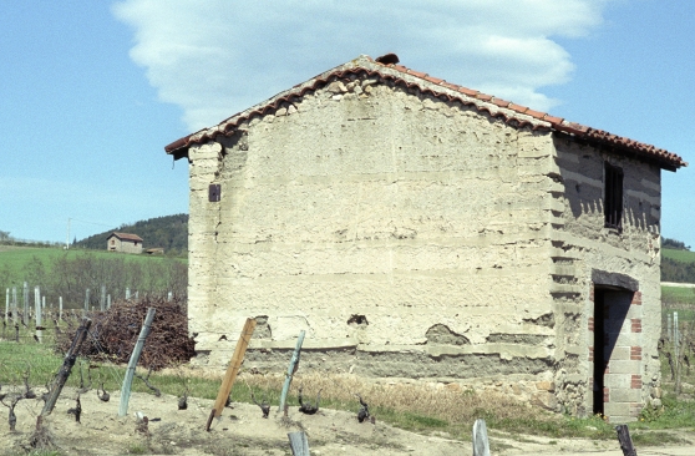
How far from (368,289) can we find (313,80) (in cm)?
389

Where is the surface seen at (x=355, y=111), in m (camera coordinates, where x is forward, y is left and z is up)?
(17.85, -0.15, 2.05)

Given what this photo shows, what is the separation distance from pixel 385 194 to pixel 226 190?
3.17 meters

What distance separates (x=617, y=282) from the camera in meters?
17.9

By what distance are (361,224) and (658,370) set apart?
6914 millimetres

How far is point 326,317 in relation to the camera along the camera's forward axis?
58.0ft

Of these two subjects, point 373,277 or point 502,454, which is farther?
point 373,277

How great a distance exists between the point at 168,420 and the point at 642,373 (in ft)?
31.2

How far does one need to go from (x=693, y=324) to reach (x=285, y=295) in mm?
39368

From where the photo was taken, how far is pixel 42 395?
12967 millimetres

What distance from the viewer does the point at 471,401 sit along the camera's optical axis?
16.0m

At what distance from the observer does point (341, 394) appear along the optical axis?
1650 cm

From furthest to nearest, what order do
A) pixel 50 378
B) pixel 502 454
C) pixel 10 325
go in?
pixel 10 325, pixel 50 378, pixel 502 454

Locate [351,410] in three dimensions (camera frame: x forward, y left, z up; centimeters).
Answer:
(1473, -6, -268)

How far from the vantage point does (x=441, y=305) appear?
16834 millimetres

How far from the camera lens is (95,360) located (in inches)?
849

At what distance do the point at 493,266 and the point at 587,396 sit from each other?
115 inches

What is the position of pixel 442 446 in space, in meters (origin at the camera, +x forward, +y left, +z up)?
(13.38, -1.27, -2.92)

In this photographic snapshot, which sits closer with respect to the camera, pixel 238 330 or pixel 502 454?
pixel 502 454

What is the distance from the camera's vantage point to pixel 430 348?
16.9 meters

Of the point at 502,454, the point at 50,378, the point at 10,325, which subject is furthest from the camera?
the point at 10,325

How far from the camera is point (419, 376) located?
16968mm
